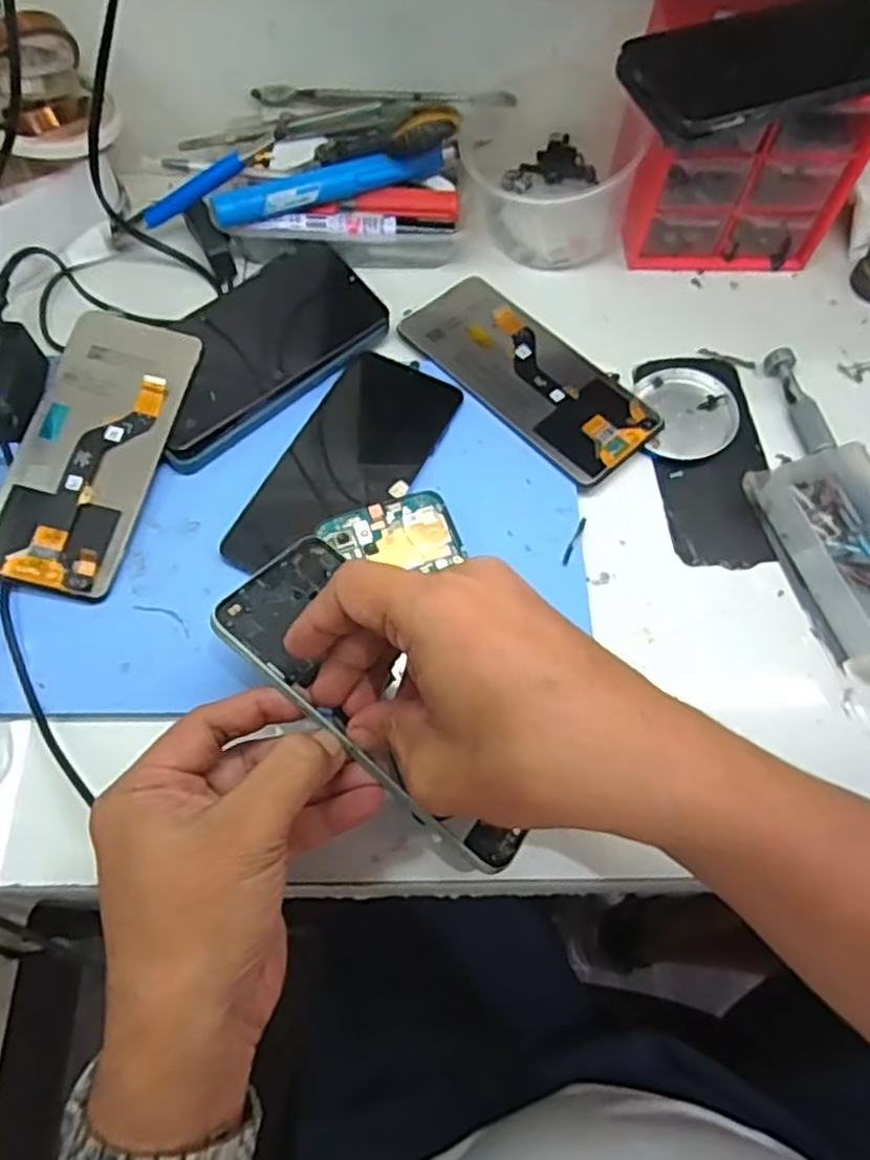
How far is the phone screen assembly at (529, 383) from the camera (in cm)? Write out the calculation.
Opposite edges: (435, 298), (629, 459)
True size parallel to the image plane ≈ 15.4 cm
Size in the image = √((629 - 435)² + (459 - 298)²) = 252 px
Focal length ≈ 750 px
Depth = focal length · true size / size in the image = 750 · 15.4 / 252 = 45.8 cm
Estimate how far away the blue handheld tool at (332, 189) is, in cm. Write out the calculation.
Opposite edges: (211, 214), (453, 154)
True size parallel to the image plane ≈ 15.8 cm
Size in the image = √((453 - 211)² + (214 - 154)²) = 249 px
Depth = focal length · true size / size in the image = 750 · 15.8 / 249 = 47.6 cm
